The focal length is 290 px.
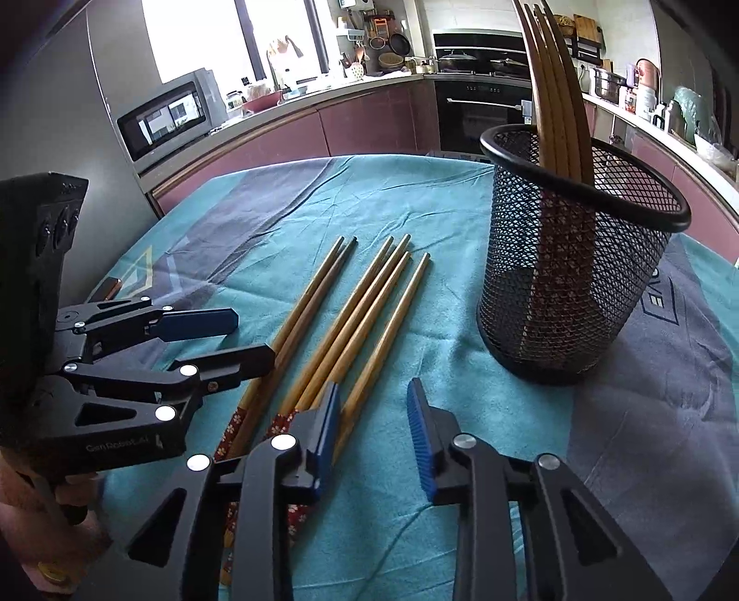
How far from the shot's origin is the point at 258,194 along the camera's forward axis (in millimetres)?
320

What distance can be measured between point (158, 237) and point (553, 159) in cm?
47.4

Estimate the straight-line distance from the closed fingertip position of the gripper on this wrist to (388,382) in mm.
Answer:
11

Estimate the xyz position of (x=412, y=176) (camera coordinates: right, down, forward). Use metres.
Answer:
(0.043, -0.151, 0.270)

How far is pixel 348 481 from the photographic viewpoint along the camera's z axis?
0.106 m

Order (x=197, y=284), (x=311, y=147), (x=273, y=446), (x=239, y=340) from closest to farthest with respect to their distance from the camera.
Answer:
(x=273, y=446) < (x=239, y=340) < (x=197, y=284) < (x=311, y=147)

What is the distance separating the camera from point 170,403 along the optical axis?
3.22 inches

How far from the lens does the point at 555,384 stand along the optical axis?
0.114 meters

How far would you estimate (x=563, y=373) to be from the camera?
4.33 inches

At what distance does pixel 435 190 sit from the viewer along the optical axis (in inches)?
9.79

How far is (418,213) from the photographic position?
226 mm

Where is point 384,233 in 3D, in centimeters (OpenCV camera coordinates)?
(1.0, -6.7, 21.4)

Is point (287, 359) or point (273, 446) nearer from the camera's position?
point (273, 446)

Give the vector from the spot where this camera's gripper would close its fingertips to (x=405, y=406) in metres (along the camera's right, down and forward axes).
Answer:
(0.014, 0.003, -0.005)

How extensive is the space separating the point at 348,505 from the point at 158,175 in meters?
0.760

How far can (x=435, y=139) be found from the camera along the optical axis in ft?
6.464

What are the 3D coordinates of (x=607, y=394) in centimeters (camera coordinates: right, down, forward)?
(11.9, 3.8, 10.3)

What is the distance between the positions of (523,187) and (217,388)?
142mm

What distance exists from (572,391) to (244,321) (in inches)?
7.81

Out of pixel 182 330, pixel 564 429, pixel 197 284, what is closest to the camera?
pixel 564 429

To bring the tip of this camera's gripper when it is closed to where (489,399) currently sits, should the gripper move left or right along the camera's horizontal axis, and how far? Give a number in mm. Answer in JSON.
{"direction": "right", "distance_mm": 53}

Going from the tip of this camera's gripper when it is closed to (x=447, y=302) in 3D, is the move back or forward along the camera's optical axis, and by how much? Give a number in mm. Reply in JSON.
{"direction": "forward", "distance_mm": 30}

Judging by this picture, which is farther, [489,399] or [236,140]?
[236,140]

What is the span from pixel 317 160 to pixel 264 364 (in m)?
0.306

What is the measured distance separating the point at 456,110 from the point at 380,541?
2430 millimetres

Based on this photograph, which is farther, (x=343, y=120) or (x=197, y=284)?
(x=343, y=120)

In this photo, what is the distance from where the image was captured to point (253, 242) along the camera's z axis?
0.789 feet
